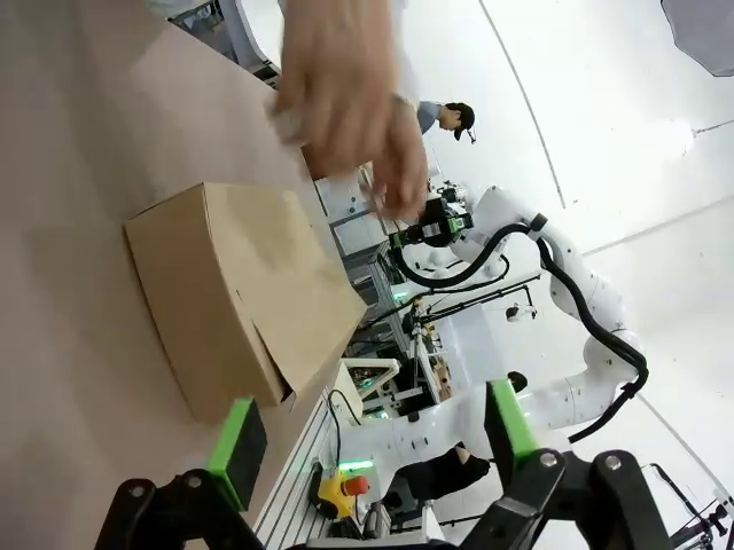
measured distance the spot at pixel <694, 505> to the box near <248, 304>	299 cm.
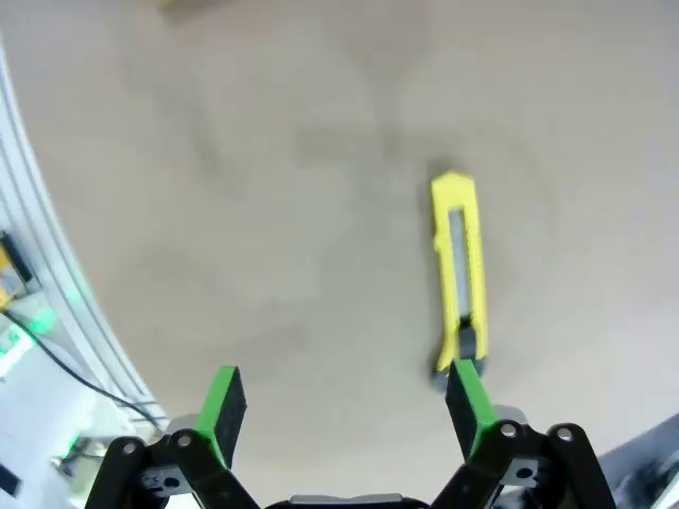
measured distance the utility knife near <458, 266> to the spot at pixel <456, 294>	2 cm.
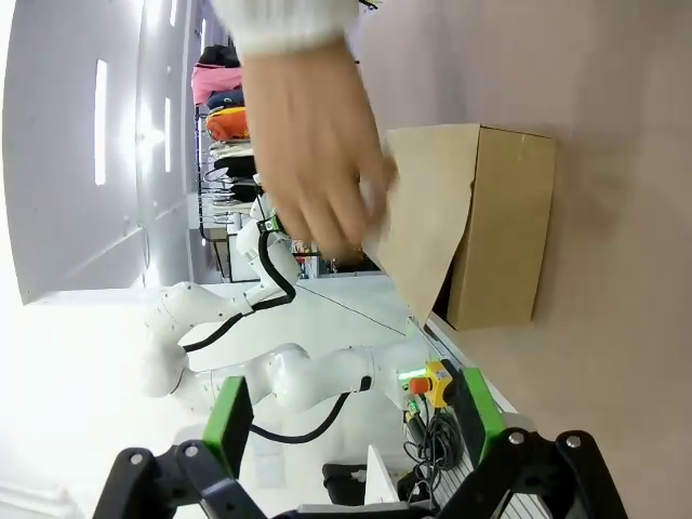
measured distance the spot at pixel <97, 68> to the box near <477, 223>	353 cm.
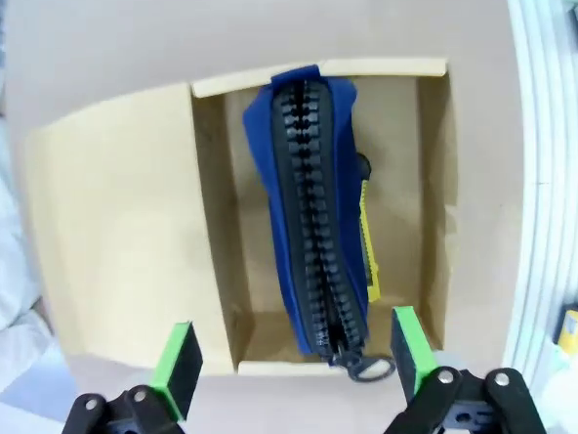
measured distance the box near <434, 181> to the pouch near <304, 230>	14 cm.
